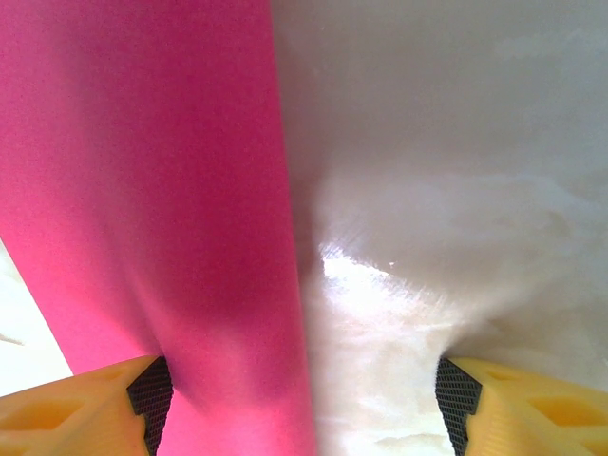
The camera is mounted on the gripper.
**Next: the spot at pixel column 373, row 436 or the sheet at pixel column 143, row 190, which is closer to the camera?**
The sheet at pixel column 143, row 190.

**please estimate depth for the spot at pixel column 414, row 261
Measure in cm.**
7.8 cm.

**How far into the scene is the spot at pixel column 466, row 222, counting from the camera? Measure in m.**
0.071 m.

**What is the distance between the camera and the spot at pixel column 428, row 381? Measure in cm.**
9.3 cm.

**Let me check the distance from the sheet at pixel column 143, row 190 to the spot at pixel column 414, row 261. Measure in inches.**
2.2 in.

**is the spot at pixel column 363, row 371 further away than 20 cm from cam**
No.

